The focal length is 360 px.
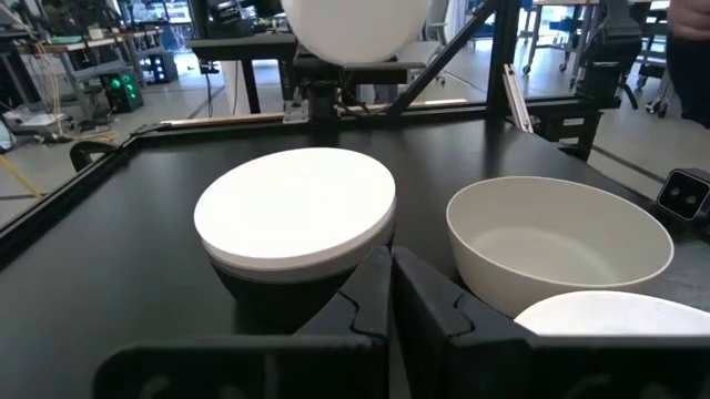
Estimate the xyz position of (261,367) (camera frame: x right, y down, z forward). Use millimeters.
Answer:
(-10, 16, 36)

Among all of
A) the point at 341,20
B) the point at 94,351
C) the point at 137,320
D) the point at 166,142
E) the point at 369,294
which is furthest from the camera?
the point at 166,142

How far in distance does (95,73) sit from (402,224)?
16.807ft

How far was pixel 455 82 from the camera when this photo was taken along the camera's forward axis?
3546 mm

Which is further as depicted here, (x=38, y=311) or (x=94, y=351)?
(x=38, y=311)

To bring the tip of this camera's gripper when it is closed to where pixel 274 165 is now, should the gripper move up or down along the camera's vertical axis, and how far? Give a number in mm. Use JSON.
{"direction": "up", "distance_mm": 54}

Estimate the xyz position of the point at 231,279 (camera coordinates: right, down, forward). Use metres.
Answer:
(-0.087, 0.053, 0.246)

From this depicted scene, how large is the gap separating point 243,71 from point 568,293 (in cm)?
178.1

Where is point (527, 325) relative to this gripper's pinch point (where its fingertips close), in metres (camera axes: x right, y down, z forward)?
(0.087, 0.051, 0.095)

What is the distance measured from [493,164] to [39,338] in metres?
0.546

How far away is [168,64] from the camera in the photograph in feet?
16.522

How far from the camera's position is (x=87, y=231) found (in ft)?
1.387

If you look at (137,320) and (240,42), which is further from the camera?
(240,42)

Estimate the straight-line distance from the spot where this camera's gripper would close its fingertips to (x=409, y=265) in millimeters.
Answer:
20

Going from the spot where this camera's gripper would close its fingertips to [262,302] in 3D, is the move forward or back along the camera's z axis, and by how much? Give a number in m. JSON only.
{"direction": "forward", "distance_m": 0.143}

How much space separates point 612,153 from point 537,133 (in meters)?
2.438

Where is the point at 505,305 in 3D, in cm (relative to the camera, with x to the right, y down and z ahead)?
(10.9, 7.6, 26.3)

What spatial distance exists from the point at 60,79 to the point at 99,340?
540.0cm

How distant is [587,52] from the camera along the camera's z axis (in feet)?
2.448

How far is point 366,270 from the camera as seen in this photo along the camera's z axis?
3.43 inches

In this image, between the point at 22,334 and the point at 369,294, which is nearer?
the point at 369,294

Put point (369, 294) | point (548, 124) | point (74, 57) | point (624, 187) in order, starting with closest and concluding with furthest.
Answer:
point (369, 294)
point (624, 187)
point (548, 124)
point (74, 57)

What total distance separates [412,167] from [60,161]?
12.849 ft

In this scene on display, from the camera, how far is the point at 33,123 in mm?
3735

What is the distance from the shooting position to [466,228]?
343 mm

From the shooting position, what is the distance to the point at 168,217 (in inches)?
17.42

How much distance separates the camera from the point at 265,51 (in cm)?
114.0
